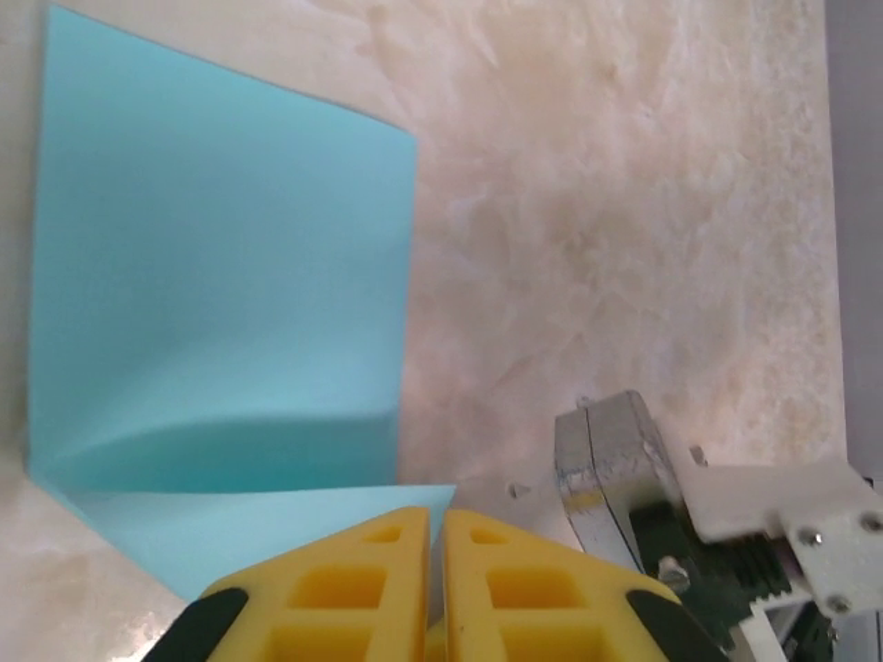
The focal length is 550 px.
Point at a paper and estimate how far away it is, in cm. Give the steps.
Location: (222, 233)
Endpoints: (33, 302), (404, 302)
Size in pixels = 404 - 33 = 371 px
Physical size ≈ 9.6 cm
Depth = focal length × physical size / size in pixels = 550 × 9.6 / 371 = 14.2 cm
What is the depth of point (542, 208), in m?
0.218
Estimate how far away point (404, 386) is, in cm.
17.4
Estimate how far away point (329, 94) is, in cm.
15.4
